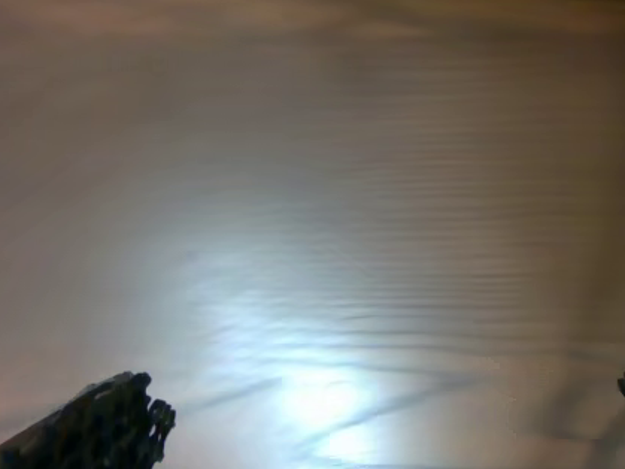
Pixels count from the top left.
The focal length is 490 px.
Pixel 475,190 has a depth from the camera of 237 millimetres.
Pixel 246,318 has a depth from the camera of 260 millimetres.
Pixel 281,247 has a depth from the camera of 249 millimetres.
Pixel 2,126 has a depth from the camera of 241 millimetres.
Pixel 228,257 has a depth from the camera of 252 millimetres.
